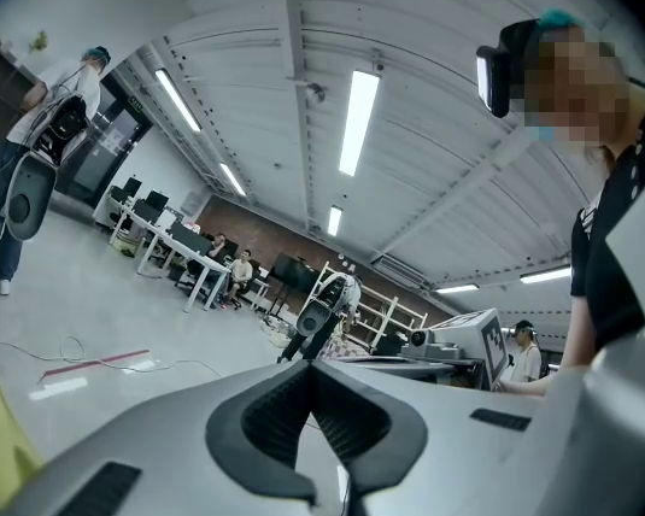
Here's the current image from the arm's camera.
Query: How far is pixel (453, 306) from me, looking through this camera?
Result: 4.28 metres
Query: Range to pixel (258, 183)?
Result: 4.16 metres
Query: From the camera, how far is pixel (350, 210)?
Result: 3.55 metres
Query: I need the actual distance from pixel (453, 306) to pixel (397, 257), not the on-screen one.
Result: 2.16 metres
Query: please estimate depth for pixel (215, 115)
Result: 2.35 metres
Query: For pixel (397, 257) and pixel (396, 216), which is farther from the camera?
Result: pixel (397, 257)
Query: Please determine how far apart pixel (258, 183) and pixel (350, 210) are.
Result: 2.35 metres
